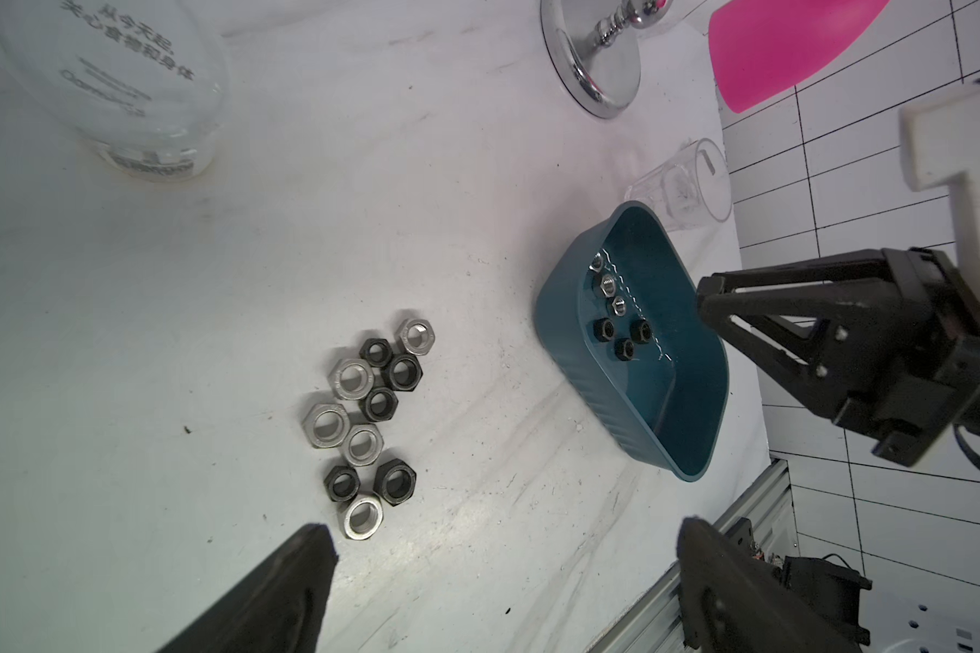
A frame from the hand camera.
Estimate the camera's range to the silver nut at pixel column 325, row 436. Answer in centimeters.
Roughly 22 centimetres.
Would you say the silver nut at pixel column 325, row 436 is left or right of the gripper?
Left.
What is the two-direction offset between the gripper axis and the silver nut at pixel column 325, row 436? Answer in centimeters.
Left 10 centimetres, down 7 centimetres.
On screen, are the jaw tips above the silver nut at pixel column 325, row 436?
No.
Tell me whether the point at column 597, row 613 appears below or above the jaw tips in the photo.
Below.
